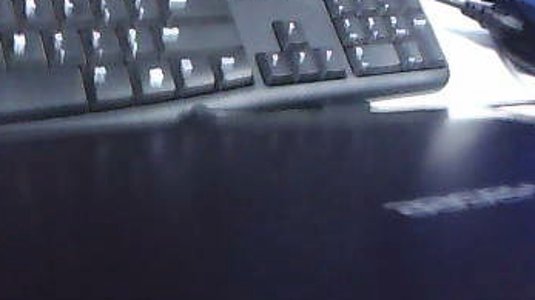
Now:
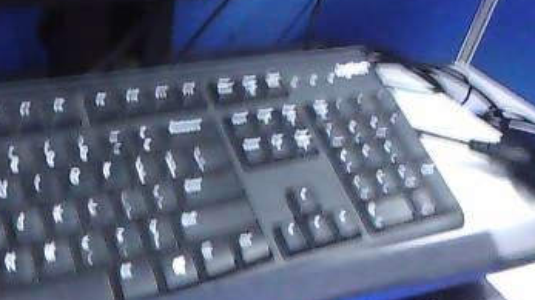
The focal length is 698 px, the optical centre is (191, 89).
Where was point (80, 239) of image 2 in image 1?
[53, 36]
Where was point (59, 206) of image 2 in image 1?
[32, 0]
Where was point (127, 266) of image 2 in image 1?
[101, 70]
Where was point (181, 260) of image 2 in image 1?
[158, 73]
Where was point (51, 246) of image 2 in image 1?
[21, 38]
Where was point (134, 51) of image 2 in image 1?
out of view
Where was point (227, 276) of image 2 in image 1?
[205, 95]
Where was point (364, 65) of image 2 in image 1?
out of view
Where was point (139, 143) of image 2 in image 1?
out of view
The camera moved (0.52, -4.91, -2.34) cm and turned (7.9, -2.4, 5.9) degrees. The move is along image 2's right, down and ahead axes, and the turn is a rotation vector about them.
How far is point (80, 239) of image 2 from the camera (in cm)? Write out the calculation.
Match in image 1: (53, 36)
Lens distortion: small
Without the rotation = (53, 36) rotated by (-7.9, 2.4, -5.9) degrees = (83, 145)
Disparity in y = 145 - 239 = -94 px
Pixels from centre = 145 - 89 = 56 px
Depth = (focal length * move down - pixels from centre * move ahead) / disparity = (698 * (-4.91) - 56 * (-2.34)) / (-94) = (-3427.18 - (-131.04)) / (-94) = -3296.14 / (-94) = 35.1 cm
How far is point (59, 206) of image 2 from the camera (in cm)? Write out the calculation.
Match in image 1: (32, 0)
Lens distortion: small
Without the rotation = (32, 0) rotated by (-7.9, 2.4, -5.9) degrees = (60, 112)
Disparity in y = 112 - 206 = -94 px
Pixels from centre = 112 - 89 = 23 px
Depth = (focal length * move down - pixels from centre * move ahead) / disparity = (698 * (-4.91) - 23 * (-2.34)) / (-94) = (-3427.18 - (-53.82)) / (-94) = -3373.36 / (-94) = 35.9 cm
